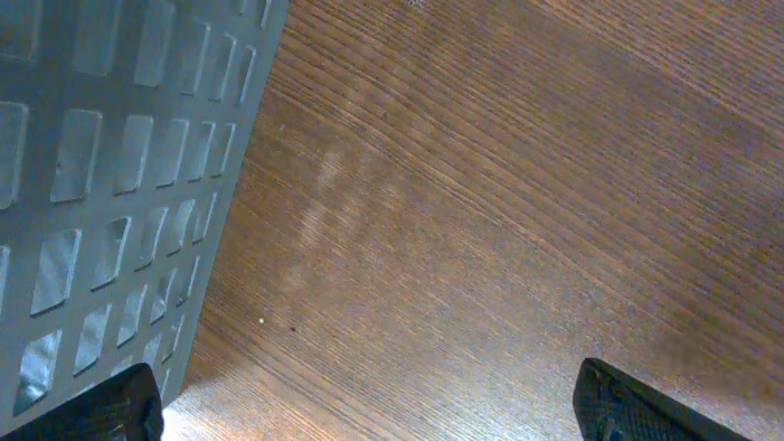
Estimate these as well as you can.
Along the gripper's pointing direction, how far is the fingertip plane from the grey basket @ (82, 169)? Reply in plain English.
About 42 millimeters, forward only.
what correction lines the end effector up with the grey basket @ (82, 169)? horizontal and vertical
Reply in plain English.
Move 79 millimeters left and 37 millimeters up to align with the grey basket @ (82, 169).
